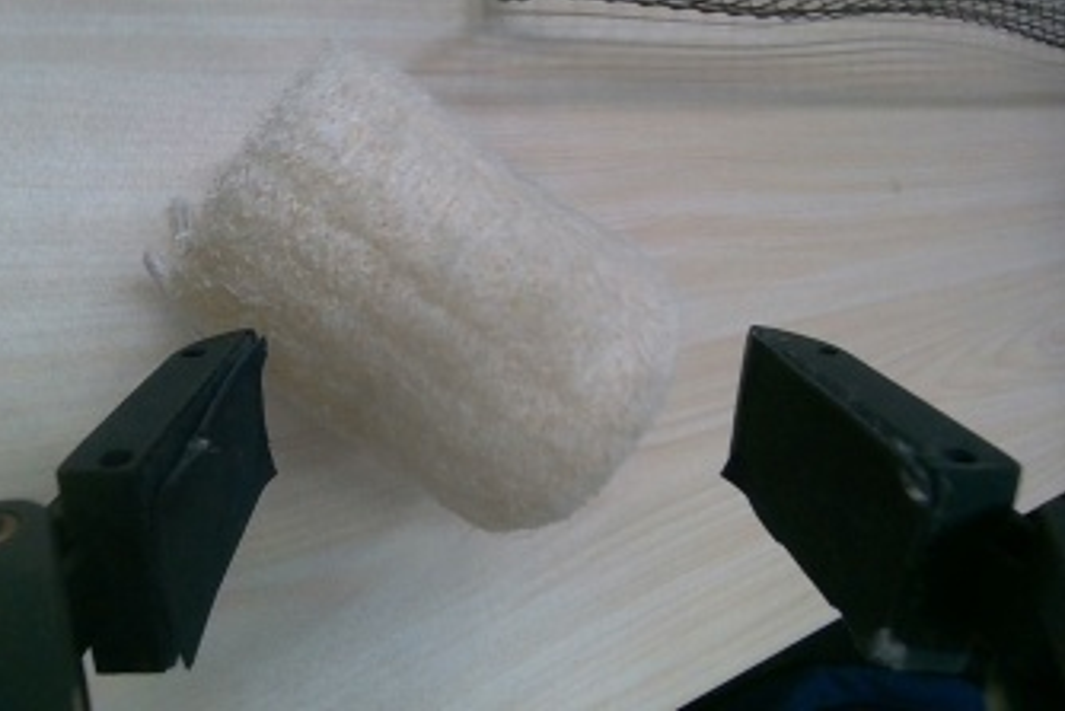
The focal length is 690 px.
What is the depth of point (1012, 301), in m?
0.310
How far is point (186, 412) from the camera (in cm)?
7.6
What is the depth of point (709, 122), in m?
0.222
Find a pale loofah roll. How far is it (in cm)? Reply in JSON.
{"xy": [428, 345], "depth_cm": 10.9}
